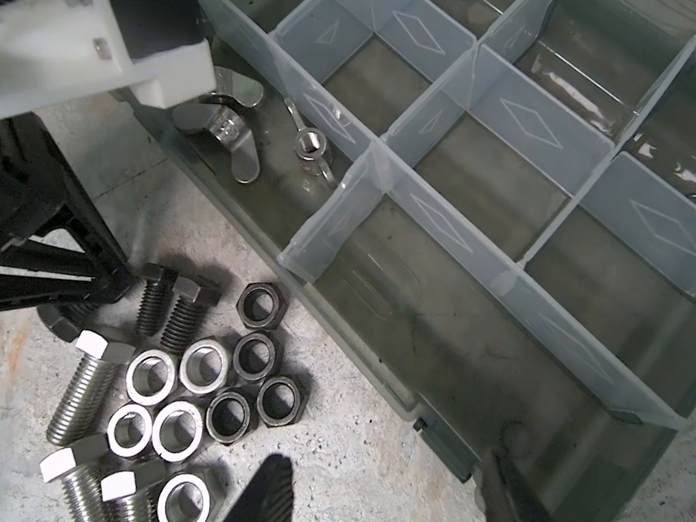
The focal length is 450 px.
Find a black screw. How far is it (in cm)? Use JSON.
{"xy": [199, 295], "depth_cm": 21.0}
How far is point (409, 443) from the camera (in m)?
0.206
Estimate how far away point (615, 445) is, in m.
0.182
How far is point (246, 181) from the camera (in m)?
0.240
